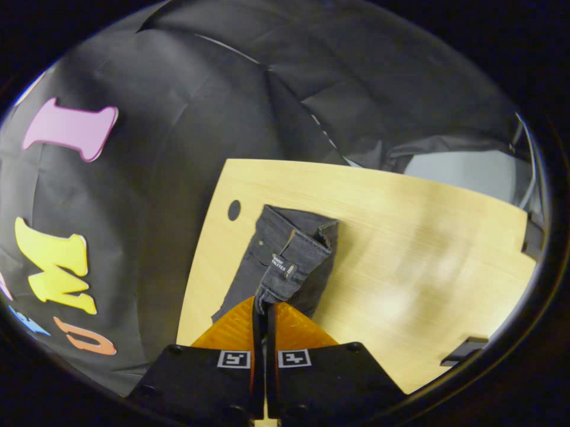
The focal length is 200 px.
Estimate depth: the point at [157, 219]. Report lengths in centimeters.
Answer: 46.6 centimeters
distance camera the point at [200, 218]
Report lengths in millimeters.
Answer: 576 millimeters
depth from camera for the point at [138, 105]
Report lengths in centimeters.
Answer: 30.6 centimeters
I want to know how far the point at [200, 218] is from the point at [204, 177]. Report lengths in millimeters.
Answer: 155 millimeters
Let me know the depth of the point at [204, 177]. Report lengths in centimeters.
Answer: 53.8 centimeters
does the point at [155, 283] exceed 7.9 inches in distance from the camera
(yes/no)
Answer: yes
